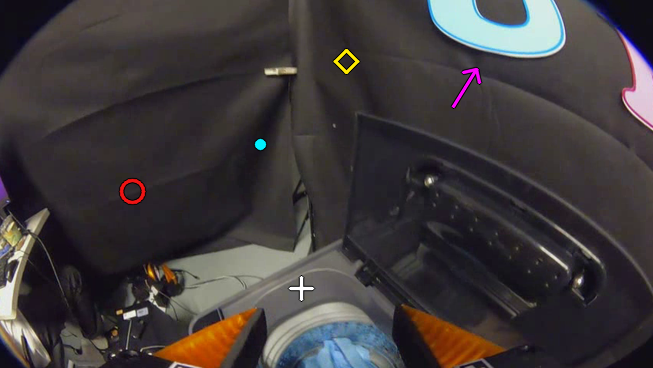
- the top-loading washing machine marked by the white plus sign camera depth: 12 inches
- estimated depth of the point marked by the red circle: 27 inches
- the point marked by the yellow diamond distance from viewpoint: 26 inches
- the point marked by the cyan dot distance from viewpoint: 34 inches
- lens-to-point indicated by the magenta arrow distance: 15 inches
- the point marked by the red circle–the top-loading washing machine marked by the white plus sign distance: 30 inches
